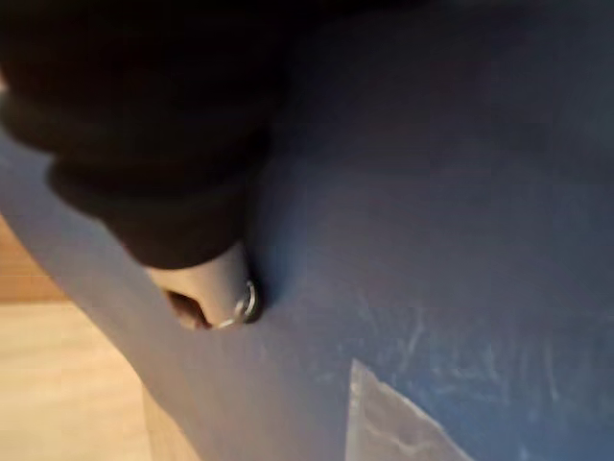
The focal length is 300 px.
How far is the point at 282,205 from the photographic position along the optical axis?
9.8cm

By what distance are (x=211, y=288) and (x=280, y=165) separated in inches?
1.86

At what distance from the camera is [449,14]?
56 millimetres

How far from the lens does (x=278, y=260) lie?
0.11m

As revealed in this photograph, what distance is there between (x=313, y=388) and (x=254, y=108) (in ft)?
0.33

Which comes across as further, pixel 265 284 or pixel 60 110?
pixel 265 284

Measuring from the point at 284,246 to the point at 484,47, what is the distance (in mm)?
71

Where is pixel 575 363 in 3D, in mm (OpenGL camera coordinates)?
(57, -24, -61)

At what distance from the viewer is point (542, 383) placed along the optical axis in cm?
6.6

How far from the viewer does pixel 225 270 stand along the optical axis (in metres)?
0.10

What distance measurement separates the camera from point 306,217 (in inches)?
3.68

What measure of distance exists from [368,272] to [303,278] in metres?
0.03

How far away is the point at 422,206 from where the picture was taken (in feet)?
0.23

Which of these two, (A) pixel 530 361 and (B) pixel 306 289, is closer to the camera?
(A) pixel 530 361

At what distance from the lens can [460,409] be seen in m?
0.08

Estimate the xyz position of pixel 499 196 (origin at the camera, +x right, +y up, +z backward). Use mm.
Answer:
(53, 12, -78)

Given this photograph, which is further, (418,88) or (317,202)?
(317,202)
